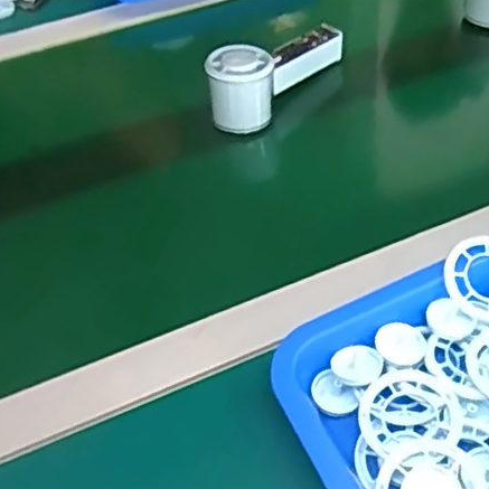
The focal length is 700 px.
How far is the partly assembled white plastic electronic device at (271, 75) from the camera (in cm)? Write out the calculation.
Endpoints: (208, 85), (342, 56)
Real size ~ 12.5 cm
Size in the image = sqrt((342 - 208)**2 + (85 - 56)**2) = 137 px
Depth = focal length * real size / size in the image = 700 * 12.5 / 137 = 63.9 cm
